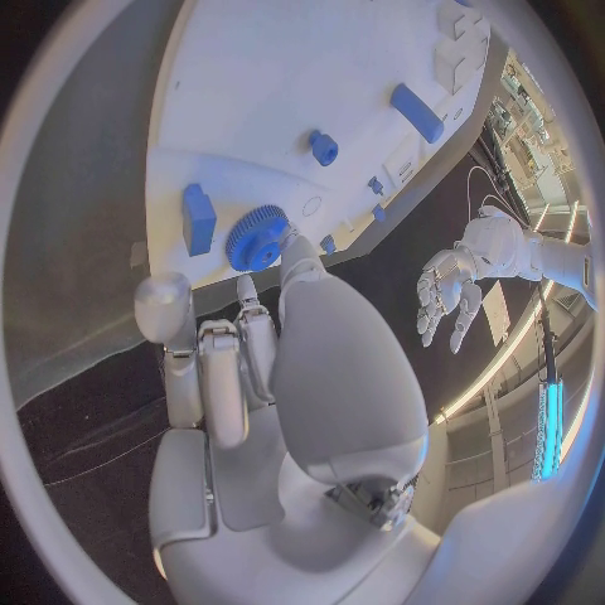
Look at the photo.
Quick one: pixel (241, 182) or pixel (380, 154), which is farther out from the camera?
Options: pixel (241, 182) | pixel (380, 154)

pixel (380, 154)

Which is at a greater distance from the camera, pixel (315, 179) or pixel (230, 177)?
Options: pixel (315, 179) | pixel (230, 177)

pixel (315, 179)

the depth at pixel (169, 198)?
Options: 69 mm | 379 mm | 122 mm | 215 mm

69 mm

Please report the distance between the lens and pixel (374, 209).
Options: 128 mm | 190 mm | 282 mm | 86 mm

282 mm

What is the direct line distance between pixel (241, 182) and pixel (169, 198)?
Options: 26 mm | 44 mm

44 mm

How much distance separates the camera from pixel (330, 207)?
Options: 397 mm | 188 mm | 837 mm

188 mm

